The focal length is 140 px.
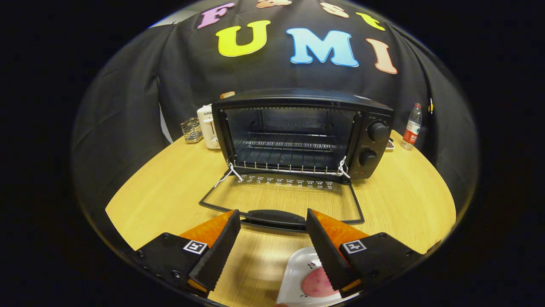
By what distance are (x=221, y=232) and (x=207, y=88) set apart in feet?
2.622

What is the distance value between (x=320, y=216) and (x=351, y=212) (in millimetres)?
127

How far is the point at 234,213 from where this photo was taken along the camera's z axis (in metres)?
0.125

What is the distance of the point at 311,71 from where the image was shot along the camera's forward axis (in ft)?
1.730

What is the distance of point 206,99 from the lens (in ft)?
2.122

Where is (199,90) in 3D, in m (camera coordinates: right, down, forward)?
(-0.446, -0.437, 0.612)

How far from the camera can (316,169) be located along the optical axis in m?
0.242

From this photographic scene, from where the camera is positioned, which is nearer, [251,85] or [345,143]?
[345,143]

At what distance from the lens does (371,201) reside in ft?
0.691

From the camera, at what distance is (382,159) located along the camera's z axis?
329 mm

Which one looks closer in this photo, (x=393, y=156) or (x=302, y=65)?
(x=393, y=156)

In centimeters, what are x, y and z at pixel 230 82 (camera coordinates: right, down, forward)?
(-24.2, -43.8, 59.1)

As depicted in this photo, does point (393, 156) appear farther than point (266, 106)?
Yes

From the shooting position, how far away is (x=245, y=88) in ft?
1.989

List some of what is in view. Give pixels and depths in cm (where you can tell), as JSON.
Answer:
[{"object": "food", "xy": [316, 283]}, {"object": "door handle", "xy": [274, 217]}, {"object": "table", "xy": [170, 188], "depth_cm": 23.8}, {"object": "oven", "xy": [298, 131]}, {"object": "white plate", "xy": [298, 277]}]

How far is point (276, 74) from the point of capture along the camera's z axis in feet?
1.821

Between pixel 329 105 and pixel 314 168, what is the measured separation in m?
0.128

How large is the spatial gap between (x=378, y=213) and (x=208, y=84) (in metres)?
0.915
